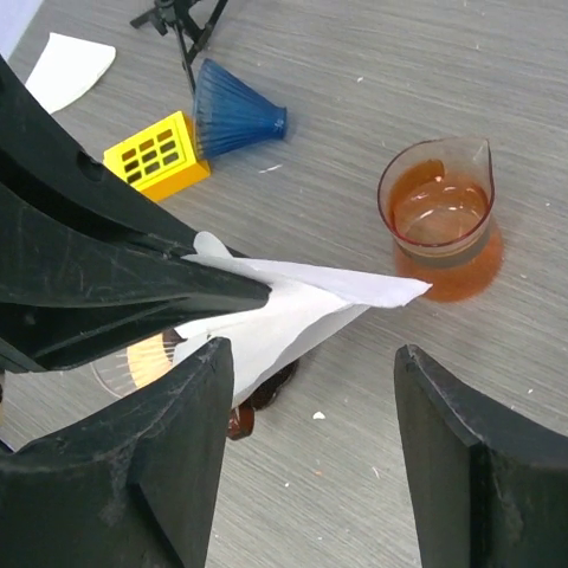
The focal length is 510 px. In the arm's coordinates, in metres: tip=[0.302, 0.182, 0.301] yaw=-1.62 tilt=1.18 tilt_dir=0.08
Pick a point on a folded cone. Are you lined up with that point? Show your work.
Folded cone: at (301, 302)
Going straight down, the gripper lands at: (419, 409)
Offset right in the picture ≈ -0.013 m
Offset up in the picture ≈ 0.022 m
Picture right, in the arm's axes = (cos(yaw), sin(yaw)) = (cos(-1.62), sin(-1.62)) = (-0.049, -0.999)
Picture up, in the arm's axes = (-sin(yaw), cos(yaw)) = (0.999, -0.049)
Move = offset right · picture right + offset up · picture up = -0.013 · (-0.049, -0.999) + 0.022 · (0.999, -0.049) = (0.023, 0.012) m
Goal = tip + move = (0.302, 0.182) + (0.023, 0.012) = (0.325, 0.194) m
Length of the move = √(0.023² + 0.012²) = 0.026 m
Lined up (within 0.02 m)? 0.026 ≥ 0.02, so no
